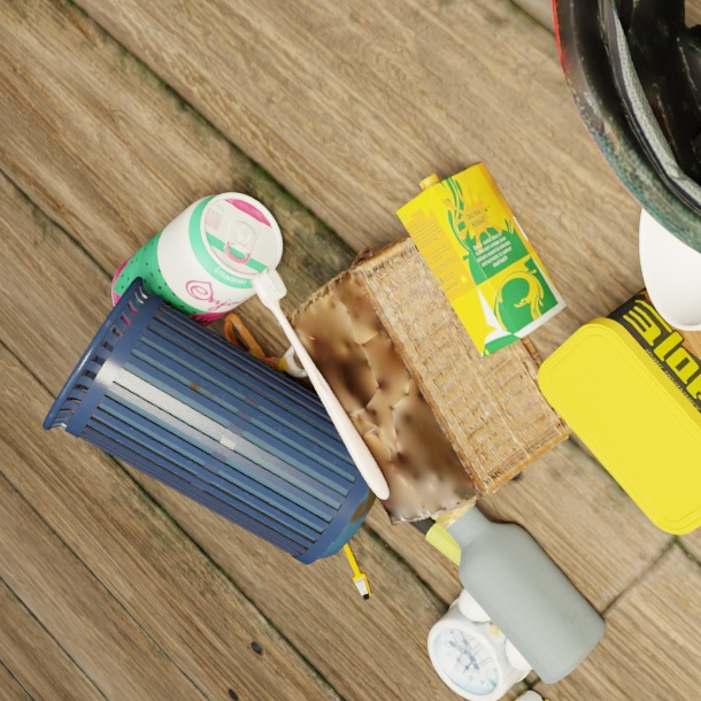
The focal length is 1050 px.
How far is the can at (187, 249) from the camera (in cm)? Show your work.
Opposite edges: (117, 303), (245, 193)
Physical span ≈ 14.3 cm
Apparent span = √((245 − 117)² + (303 − 193)²) = 169 px
Depth = focal length × physical span ÷ apparent span = 1050 × 14.3 ÷ 169 = 88.8 cm
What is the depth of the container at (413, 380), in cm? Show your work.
Opposite edges: (372, 254), (491, 492)
Physical span ≈ 19.2 cm
Apparent span = √((491 − 372)² + (492 − 254)²) = 266 px
Depth = focal length × physical span ÷ apparent span = 1050 × 19.2 ÷ 266 = 75.8 cm
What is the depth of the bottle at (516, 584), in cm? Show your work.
Opposite edges: (459, 516), (582, 661)
Physical span ≈ 14.9 cm
Apparent span = √((582 − 459)² + (661 − 516)²) = 190 px
Depth = focal length × physical span ÷ apparent span = 1050 × 14.9 ÷ 190 = 82.3 cm
